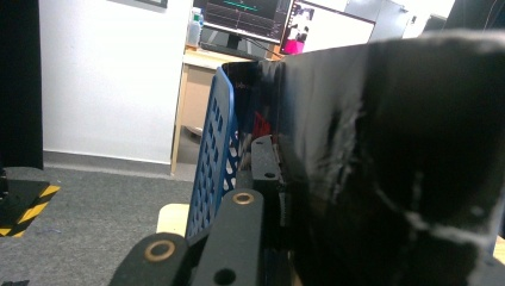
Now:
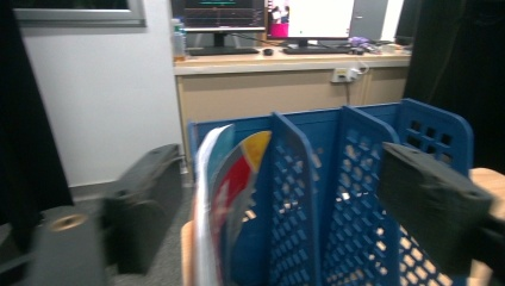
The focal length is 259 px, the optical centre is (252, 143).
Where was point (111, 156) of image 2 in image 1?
[96, 128]
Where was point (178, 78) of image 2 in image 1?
[185, 66]
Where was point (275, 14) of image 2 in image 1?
[293, 31]
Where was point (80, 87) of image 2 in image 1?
[83, 50]
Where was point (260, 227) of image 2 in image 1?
hidden
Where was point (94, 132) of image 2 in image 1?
[85, 100]
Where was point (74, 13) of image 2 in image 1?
out of view
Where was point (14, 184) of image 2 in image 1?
out of view
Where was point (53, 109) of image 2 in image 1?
[48, 65]
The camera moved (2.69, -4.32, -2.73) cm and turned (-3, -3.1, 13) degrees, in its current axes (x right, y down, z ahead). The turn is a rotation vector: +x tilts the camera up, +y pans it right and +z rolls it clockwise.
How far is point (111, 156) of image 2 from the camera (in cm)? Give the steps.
Same point in image 1: (96, 128)
Lens distortion: small
Corrected for the turn = (96, 128) rotated by (3, 3.1, -13) degrees = (113, 148)
Parallax in y = 148 − 156 = -8 px, too small to triangulate
Estimated depth ≈ 147.2 cm
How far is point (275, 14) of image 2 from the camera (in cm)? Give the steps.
Same point in image 1: (293, 31)
Lens distortion: small
Corrected for the turn = (293, 31) rotated by (3, 3.1, -13) degrees = (280, 5)
Parallax in y = 5 − 14 = -9 px, too small to triangulate
Estimated depth ≈ 174.0 cm
